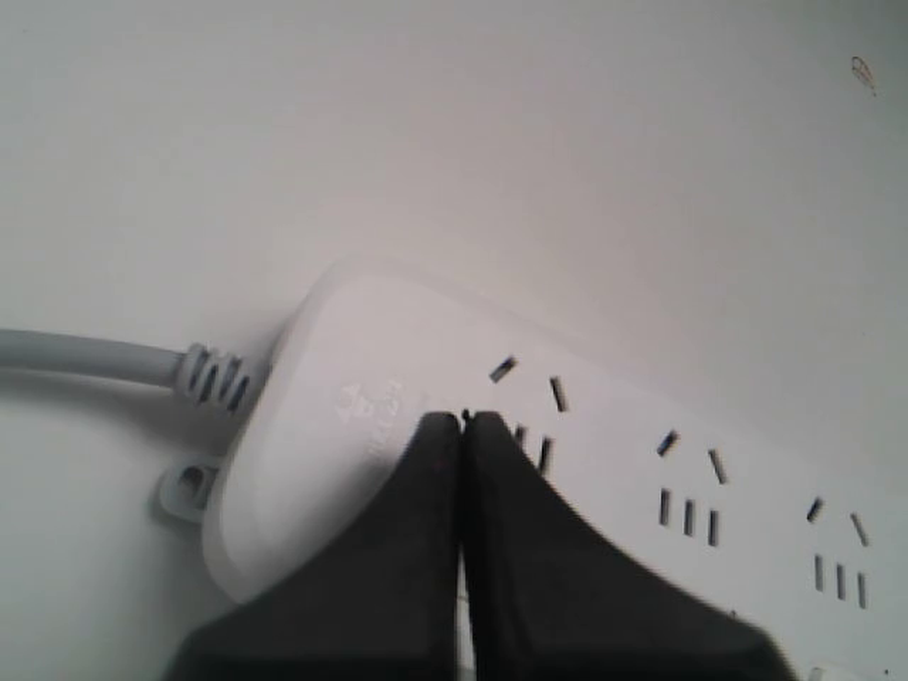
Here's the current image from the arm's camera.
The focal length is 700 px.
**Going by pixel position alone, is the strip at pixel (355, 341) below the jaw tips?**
no

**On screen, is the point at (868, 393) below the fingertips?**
no

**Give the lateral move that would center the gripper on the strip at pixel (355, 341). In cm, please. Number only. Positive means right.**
-2.1

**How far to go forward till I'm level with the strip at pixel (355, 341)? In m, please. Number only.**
0.028

